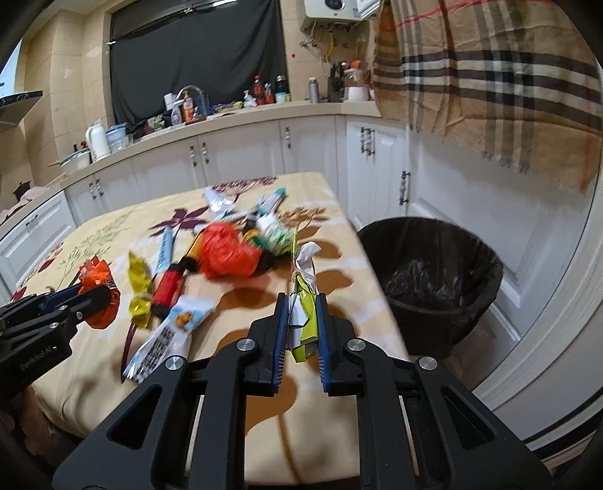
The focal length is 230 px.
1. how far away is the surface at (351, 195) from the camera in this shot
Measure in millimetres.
The surface at (351, 195) sits about 1288 millimetres away.
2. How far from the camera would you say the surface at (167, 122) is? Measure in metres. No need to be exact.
It's 1.40 metres away.
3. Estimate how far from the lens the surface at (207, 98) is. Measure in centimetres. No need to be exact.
Estimated at 136 centimetres.
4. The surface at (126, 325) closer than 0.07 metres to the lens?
no
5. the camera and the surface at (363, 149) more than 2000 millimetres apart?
no
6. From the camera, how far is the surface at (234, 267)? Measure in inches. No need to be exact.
8 inches, roughly.
